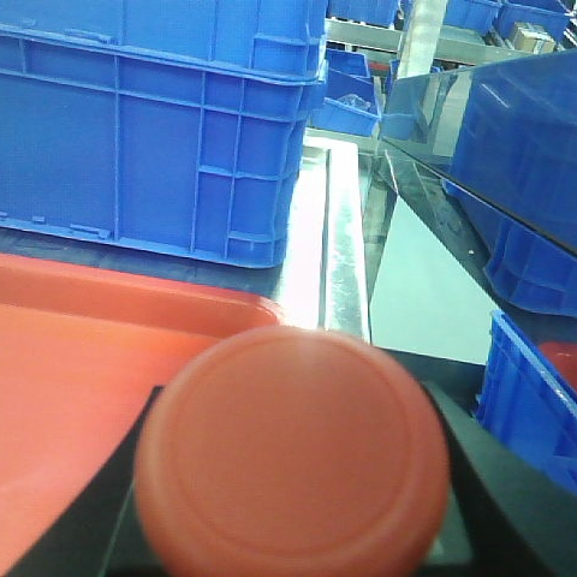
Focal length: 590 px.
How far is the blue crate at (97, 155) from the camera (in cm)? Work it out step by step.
Actual span ≈ 15.5 cm
Edge pixels: (84, 238), (114, 52)
Span in the image = sqrt((114 - 84)^2 + (238 - 52)^2) = 188 px
Distance from the camera = focal length * actual span / span in the image = 590 * 15.5 / 188 = 48.6 cm
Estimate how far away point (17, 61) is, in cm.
43.3
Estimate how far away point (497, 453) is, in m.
0.091
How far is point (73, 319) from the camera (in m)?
0.409
